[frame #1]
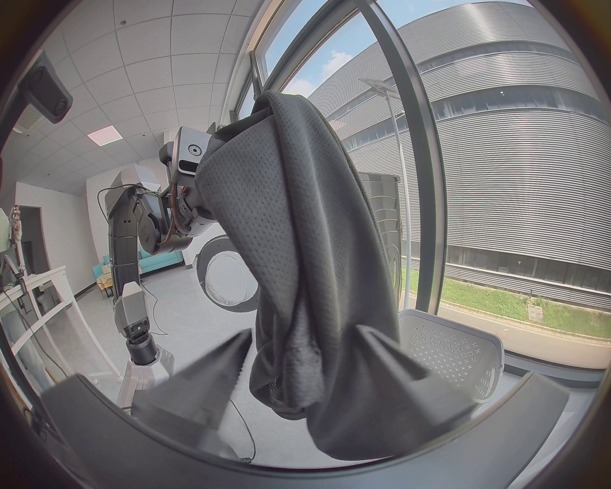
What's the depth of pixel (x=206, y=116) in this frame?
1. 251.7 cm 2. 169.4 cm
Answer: 1
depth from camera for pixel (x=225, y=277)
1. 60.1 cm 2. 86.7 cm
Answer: 2
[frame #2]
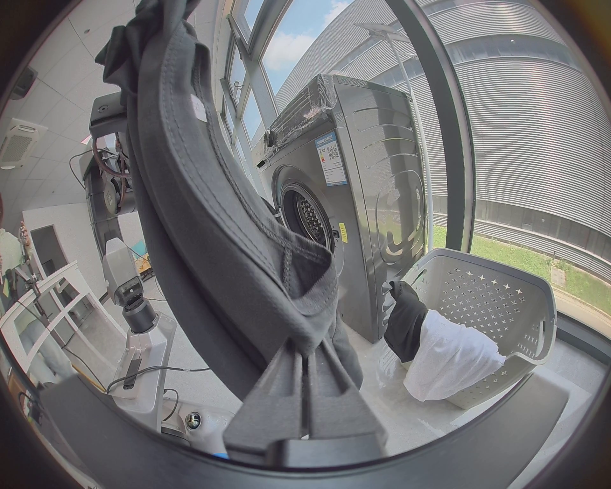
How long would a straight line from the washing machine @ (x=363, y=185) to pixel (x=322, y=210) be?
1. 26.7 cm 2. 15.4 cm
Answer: 2
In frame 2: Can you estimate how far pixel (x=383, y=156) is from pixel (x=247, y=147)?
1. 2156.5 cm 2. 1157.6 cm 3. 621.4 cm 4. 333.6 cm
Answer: 4
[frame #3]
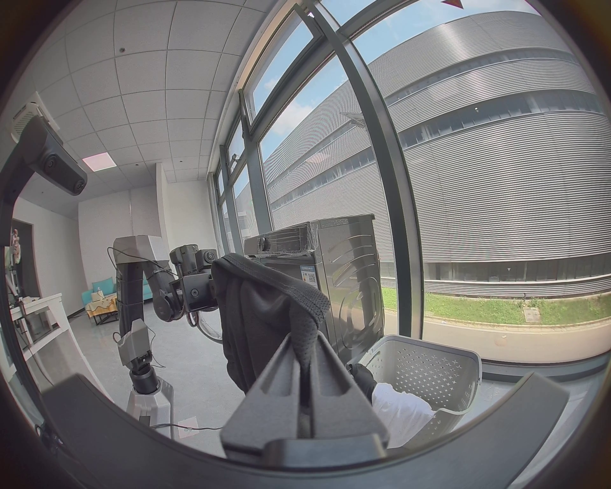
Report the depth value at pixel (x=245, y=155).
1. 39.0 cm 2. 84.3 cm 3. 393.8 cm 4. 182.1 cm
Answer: 4
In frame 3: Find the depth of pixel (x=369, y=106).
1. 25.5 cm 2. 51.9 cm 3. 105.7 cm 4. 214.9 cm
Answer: 2
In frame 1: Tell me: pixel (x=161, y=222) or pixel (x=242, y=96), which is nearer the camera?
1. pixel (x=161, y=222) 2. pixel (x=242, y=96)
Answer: 1
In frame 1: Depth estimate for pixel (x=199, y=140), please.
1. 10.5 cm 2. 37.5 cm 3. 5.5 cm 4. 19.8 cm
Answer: 1
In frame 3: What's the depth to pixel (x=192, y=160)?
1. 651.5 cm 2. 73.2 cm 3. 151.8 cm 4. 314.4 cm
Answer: 4
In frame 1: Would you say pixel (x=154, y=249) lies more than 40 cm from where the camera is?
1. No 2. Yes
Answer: 1
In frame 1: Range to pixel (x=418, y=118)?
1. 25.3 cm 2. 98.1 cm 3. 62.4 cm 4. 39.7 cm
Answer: 4
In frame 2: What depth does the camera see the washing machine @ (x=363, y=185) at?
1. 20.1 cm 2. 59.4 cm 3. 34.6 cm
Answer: 3
